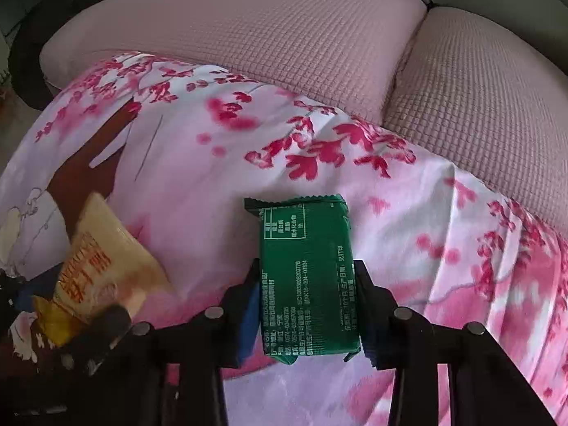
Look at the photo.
How far are the green pack at 309,279 and the sofa at 260,18 from each other? A rough figure will do. Answer in a sentence. Answer: The distance from the green pack at 309,279 to the sofa at 260,18 is 13 inches.
When you look at this photo, can you tell me which of the two, the pink cloth at 424,222 or the green pack at 309,279, is positioned farther away from the camera that took it? Answer in a sentence. Answer: Of the pink cloth at 424,222 and the green pack at 309,279, the one farther from the camera is the pink cloth.
Does the green pack at 309,279 measure less than 0.8 inches from side to side? Return a boolean. Answer: False
What is the depth value of the sofa at 260,18? A rough figure will do. Answer in a sentence. Answer: Measured from the camera, the sofa at 260,18 is 10 inches away.
